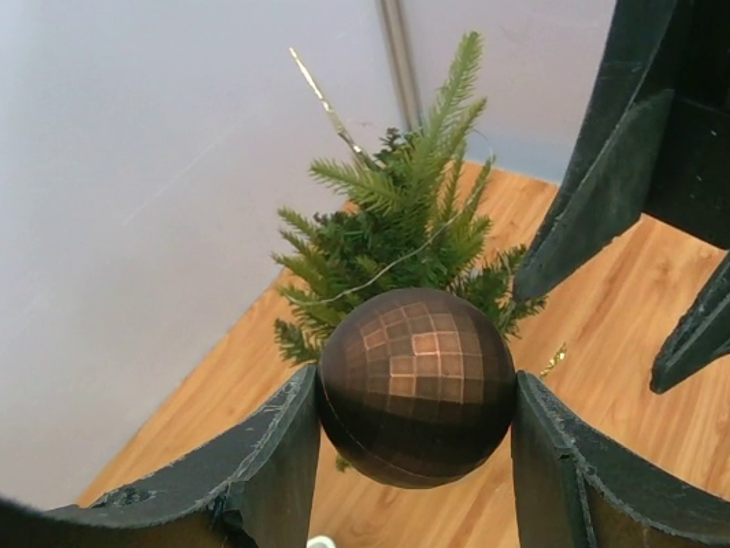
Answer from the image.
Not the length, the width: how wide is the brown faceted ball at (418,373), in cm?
4.2 centimeters
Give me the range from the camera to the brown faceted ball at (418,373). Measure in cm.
12.2 centimeters
